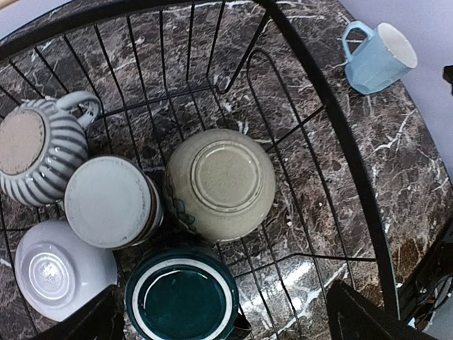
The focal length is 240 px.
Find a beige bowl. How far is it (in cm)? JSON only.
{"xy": [219, 180], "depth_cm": 19.1}
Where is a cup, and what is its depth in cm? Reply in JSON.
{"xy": [386, 56], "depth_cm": 25.1}
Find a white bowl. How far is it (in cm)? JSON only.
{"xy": [61, 272], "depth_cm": 16.0}
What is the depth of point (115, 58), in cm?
29.2
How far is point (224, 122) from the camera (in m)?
0.296
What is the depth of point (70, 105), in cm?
18.4
